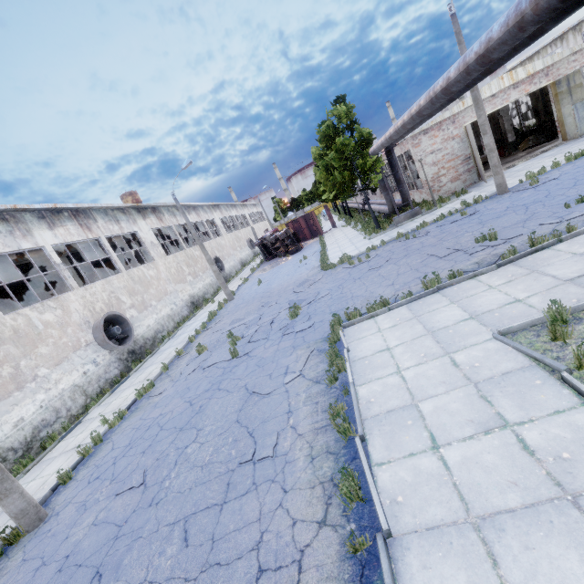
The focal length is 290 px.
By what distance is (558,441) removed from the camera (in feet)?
11.8

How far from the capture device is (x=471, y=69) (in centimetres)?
666

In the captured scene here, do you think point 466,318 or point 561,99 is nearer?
point 466,318

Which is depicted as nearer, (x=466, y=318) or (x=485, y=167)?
(x=466, y=318)

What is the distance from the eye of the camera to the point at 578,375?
4250 millimetres

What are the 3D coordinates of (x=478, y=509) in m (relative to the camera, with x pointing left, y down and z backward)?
(-2.13, 2.48, -3.33)

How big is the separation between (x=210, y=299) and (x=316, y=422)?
2367cm

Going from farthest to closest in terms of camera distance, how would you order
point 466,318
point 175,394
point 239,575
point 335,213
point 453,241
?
1. point 335,213
2. point 453,241
3. point 175,394
4. point 466,318
5. point 239,575

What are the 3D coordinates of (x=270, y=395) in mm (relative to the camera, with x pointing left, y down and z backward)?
(557, 2691, -7586)

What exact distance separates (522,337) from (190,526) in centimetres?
680

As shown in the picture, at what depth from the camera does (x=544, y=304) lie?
5.98 meters

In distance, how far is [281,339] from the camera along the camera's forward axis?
10.8m

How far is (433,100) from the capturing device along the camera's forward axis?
8742 mm

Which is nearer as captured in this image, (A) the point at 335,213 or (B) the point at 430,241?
(B) the point at 430,241

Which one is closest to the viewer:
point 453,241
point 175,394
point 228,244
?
point 175,394

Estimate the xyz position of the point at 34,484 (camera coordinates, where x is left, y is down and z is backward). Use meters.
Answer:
(8.06, 6.03, -9.12)

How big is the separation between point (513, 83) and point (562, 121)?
4.15 metres

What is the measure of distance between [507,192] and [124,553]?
64.6 ft

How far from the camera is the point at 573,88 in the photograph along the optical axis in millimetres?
17547

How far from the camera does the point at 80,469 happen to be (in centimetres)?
865

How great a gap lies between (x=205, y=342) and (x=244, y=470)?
10276 mm

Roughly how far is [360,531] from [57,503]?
8266mm

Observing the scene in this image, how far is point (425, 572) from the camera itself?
9.87 feet
